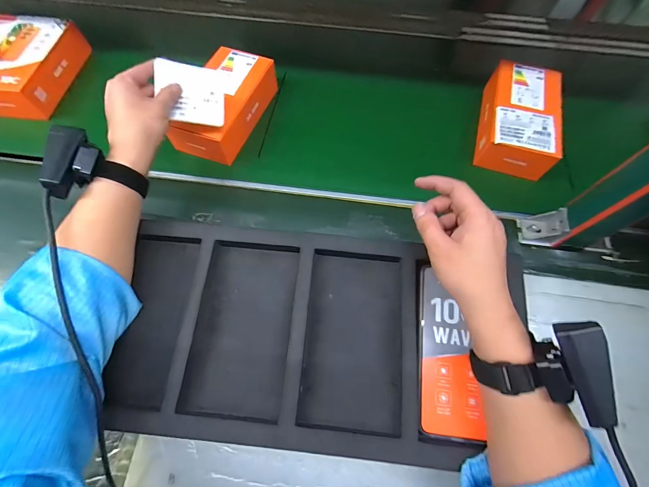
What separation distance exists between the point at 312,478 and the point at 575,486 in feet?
0.767

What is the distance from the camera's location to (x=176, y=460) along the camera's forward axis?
1.088 feet

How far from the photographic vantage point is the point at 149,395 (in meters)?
0.304

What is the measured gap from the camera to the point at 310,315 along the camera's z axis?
0.344 meters

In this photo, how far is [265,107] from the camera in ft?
1.696

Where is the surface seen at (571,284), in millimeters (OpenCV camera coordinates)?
(332, 55, 405)

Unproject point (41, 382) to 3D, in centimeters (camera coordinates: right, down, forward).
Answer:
(-21.3, 10.5, 22.7)

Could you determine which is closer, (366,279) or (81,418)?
(81,418)

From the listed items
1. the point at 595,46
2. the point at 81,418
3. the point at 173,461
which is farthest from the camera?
the point at 595,46

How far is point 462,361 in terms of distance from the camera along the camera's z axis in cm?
31.3

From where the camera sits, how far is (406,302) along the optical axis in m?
0.329

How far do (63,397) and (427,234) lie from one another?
0.326 m

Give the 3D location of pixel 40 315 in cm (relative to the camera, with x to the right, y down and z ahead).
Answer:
(-23.7, 6.0, 25.1)

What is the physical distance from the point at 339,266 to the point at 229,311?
135 mm

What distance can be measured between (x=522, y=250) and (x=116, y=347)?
520 mm

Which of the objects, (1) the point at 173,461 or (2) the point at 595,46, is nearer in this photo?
(1) the point at 173,461

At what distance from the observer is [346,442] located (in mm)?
287

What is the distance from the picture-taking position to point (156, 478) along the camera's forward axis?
326 mm

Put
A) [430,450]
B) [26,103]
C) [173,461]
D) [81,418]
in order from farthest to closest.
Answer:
[26,103] > [173,461] > [430,450] > [81,418]

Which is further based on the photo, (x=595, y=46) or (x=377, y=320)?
(x=595, y=46)

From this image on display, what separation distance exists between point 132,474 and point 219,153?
0.403 meters

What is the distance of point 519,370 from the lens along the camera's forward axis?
24.2cm

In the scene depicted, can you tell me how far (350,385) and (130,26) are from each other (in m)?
1.203
